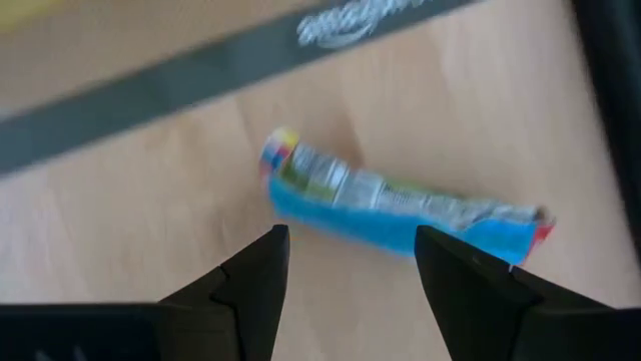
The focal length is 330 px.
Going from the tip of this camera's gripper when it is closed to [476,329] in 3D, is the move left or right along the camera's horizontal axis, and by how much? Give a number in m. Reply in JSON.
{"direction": "right", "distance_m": 0.024}

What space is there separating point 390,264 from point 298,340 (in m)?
0.057

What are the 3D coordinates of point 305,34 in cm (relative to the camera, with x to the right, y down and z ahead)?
(-0.7, -6.7, 14.7)

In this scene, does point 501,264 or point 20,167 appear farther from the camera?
point 20,167

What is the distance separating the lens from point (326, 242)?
0.152m

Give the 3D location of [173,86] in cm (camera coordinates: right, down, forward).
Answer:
(-6.8, -4.4, 14.8)

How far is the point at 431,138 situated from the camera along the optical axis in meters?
0.150

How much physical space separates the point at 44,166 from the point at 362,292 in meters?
0.160

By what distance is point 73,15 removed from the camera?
14.6 centimetres

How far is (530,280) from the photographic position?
68mm

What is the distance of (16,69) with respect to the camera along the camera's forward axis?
14.7 centimetres

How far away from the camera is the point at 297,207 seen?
0.440 ft

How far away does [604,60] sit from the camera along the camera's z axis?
146 mm

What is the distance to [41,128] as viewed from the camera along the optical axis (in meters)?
0.149

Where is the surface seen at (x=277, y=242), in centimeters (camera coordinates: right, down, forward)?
(-1.2, 1.7, 8.9)

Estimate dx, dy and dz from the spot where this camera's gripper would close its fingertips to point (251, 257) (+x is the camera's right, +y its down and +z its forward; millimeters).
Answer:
(-27, 0, -31)

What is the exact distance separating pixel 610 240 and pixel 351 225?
0.417ft

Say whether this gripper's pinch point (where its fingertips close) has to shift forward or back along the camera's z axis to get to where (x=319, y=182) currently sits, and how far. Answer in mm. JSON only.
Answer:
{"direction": "forward", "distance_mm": 21}

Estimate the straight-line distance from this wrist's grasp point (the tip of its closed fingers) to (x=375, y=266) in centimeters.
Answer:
5.1

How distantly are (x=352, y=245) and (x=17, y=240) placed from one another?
6.19 inches

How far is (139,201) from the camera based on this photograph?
0.494ft

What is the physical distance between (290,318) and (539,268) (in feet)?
0.396

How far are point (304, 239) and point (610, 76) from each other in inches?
6.22

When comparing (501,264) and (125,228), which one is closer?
(501,264)

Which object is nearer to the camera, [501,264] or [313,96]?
[501,264]
